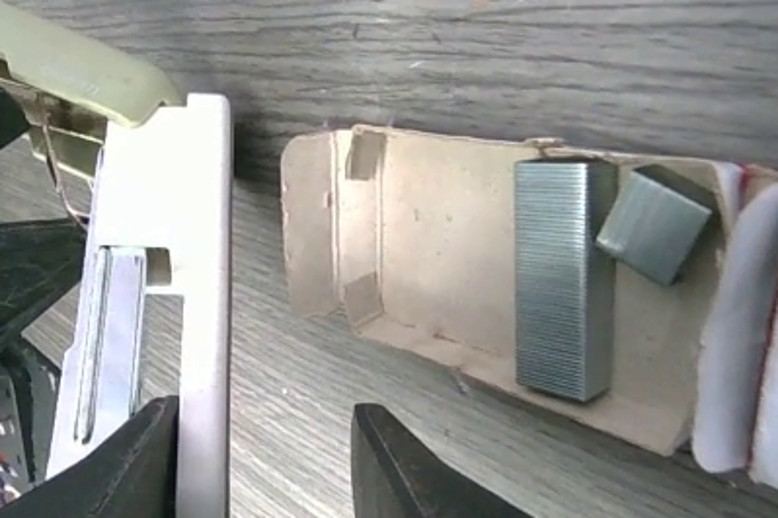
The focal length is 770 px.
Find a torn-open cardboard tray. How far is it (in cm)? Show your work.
Position in the image: (398, 217)
Endpoints: (459, 371), (549, 140)
Apparent span = √((549 − 459)² + (371 − 140)²) = 248 px
Real span ≈ 4.3 cm
Depth = focal length × real span ÷ apparent span = 770 × 4.3 ÷ 248 = 13.4 cm
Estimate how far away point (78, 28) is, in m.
0.245
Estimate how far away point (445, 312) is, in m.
0.144
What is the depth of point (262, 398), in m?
0.208
